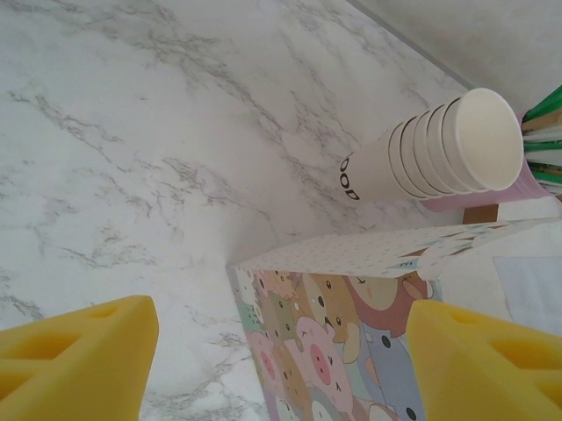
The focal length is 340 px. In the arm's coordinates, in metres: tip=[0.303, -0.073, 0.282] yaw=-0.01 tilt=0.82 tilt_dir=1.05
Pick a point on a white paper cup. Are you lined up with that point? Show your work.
White paper cup: at (483, 138)
Going straight down, the gripper lands at: (155, 283)
Offset right in the image ≈ 0.248 m
Offset up in the image ≈ 0.132 m
Image right, in the arm's axes = (cos(yaw), sin(yaw)) = (cos(-0.01), sin(-0.01)) = (1.000, -0.010)
Image up, in the arm's axes = (-sin(yaw), cos(yaw)) = (0.010, 1.000)
Move = offset right × image right + offset up × image up = 0.248 × (1.000, -0.010) + 0.132 × (0.010, 1.000) = (0.249, 0.130) m
Goal = tip + move = (0.303, -0.073) + (0.249, 0.130) = (0.552, 0.057) m
Length of the move = √(0.249² + 0.130²) = 0.281 m
Lined up (within 0.02 m)? 0.281 ≥ 0.02, so no
